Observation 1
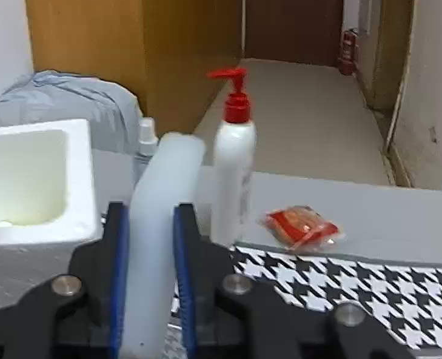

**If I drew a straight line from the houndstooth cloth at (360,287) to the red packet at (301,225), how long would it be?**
10 cm

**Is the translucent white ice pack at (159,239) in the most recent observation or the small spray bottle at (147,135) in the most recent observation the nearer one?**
The translucent white ice pack

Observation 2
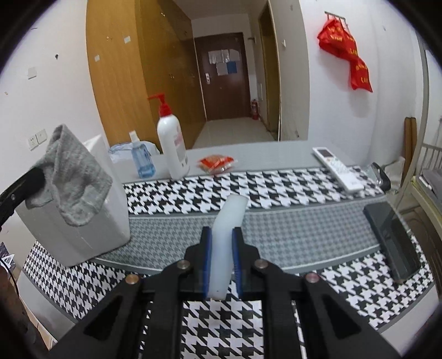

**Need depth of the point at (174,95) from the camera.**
176 cm

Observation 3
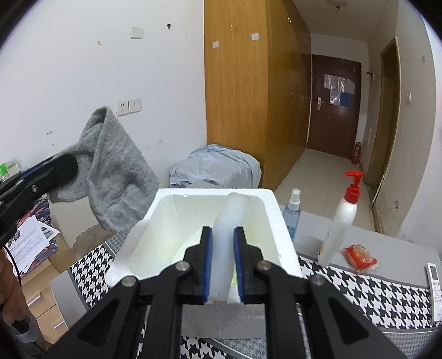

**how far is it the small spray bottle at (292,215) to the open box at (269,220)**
16 cm

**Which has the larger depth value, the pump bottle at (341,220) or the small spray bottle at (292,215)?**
The small spray bottle

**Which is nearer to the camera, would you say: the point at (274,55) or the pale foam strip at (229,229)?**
The pale foam strip at (229,229)

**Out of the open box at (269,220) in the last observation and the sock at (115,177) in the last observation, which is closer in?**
The sock

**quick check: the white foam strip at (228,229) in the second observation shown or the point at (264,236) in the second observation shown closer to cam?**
The white foam strip at (228,229) in the second observation shown

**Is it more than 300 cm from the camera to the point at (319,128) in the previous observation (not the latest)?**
Nope

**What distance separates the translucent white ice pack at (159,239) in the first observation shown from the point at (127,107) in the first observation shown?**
138 cm

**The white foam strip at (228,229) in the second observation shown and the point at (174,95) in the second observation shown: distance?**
206 cm

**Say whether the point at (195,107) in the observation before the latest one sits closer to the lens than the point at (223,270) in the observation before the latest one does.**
Nope

